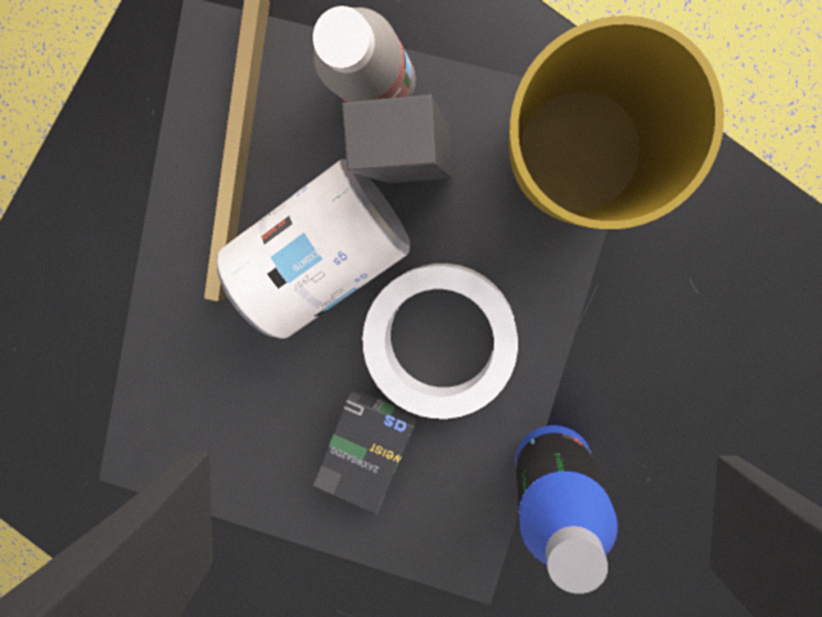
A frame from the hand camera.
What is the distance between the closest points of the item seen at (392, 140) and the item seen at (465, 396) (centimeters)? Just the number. 5.9
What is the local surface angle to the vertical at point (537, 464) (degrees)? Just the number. 0
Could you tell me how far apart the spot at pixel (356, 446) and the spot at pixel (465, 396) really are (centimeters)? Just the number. 8.7
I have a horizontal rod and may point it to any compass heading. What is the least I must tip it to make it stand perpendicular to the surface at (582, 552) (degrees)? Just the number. 90
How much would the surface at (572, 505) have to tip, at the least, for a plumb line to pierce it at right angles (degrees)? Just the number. 62
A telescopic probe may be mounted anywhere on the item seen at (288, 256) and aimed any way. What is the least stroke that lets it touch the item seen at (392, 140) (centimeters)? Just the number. 0.8
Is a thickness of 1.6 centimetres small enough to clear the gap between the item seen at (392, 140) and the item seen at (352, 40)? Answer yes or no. no
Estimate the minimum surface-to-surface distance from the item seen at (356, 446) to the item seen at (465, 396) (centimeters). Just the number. 0.9
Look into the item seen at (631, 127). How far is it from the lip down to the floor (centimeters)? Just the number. 13.0
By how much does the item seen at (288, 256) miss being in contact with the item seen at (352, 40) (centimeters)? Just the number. 3.3
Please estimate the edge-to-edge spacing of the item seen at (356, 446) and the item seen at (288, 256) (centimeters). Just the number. 6.0
